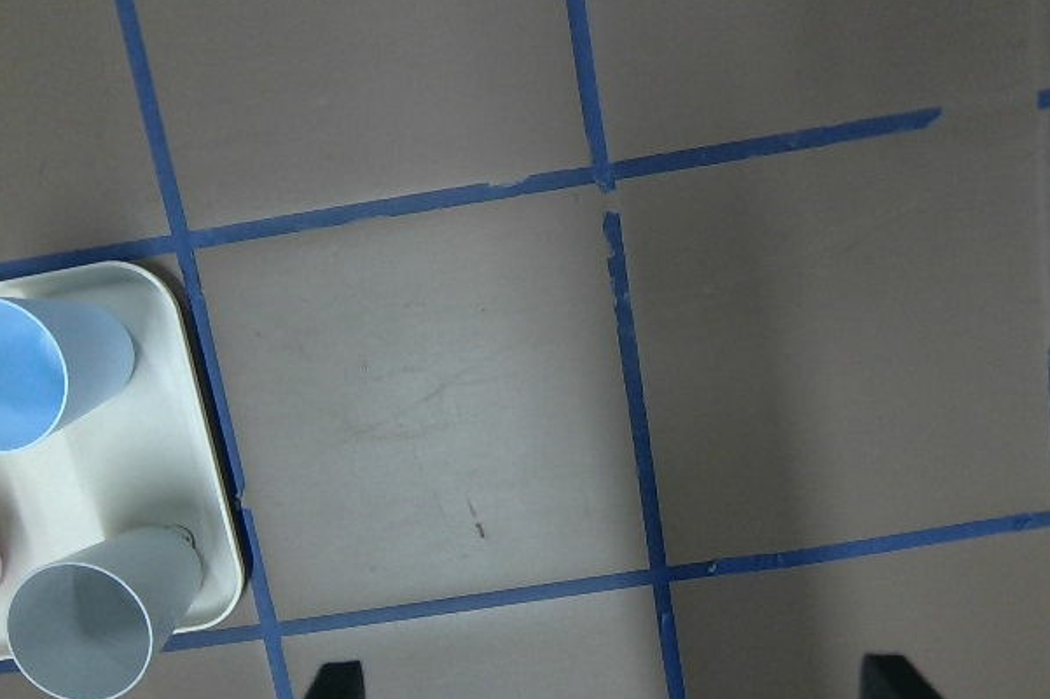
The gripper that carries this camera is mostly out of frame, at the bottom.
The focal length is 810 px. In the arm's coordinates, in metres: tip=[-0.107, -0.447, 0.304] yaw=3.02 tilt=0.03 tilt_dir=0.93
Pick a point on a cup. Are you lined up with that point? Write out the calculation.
Cup: pixel (91, 617)
Going straight down, the gripper lands at: (577, 409)
Error right in the picture ≈ -0.277 m
Error up in the picture ≈ -0.107 m
Picture right, in the arm's axes = (cos(yaw), sin(yaw)) = (cos(3.02), sin(3.02)) = (-0.993, 0.121)
Picture up, in the arm's axes = (-sin(yaw), cos(yaw)) = (-0.121, -0.993)
Move = error right × picture right + error up × picture up = -0.277 × (-0.993, 0.121) + (-0.107) × (-0.121, -0.993) = (0.288, 0.073) m
Goal = tip + move = (-0.107, -0.447) + (0.288, 0.073) = (0.181, -0.374) m
Distance to move = √(0.288² + 0.073²) = 0.297 m
Lined up (within 0.02 m)? 0.297 ≥ 0.02, so no
